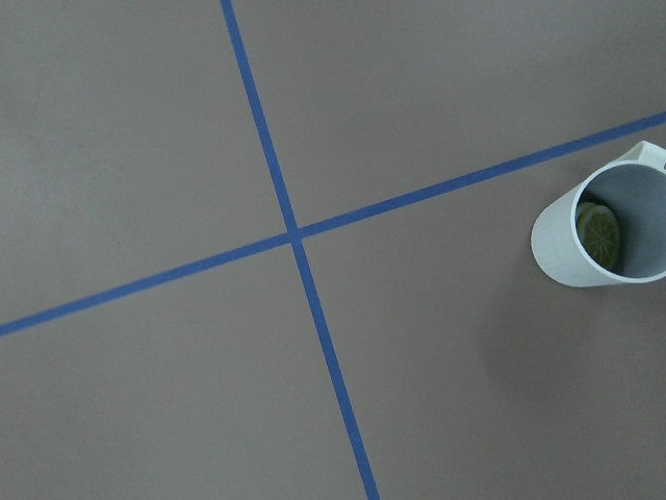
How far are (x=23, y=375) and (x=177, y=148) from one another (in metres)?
0.255

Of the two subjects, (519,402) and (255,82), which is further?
(255,82)

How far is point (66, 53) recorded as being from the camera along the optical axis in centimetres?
47.8

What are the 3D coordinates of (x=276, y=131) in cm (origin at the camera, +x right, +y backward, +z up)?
(-5.4, -45.5, 11.4)

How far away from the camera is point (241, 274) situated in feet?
1.456

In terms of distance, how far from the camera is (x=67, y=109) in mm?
472

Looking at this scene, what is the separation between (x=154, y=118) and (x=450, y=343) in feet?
1.138

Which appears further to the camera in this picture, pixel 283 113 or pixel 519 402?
pixel 283 113

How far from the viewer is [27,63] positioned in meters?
0.480

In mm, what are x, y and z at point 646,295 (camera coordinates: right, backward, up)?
(273, -420, -37)

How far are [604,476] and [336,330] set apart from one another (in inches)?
10.04

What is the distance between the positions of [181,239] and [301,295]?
0.124m

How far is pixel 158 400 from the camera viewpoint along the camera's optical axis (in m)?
0.437

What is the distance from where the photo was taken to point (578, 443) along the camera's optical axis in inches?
16.08

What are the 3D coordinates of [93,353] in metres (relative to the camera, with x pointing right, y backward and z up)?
(-0.221, -0.446, -0.093)

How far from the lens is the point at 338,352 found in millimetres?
431

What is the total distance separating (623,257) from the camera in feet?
1.332

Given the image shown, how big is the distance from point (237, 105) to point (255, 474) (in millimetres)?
337

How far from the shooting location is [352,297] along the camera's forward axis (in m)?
0.435

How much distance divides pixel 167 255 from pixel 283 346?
5.42 inches
